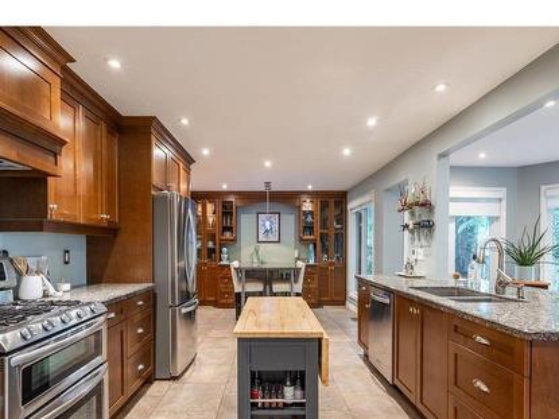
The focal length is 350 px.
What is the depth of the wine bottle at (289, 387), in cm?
176.6
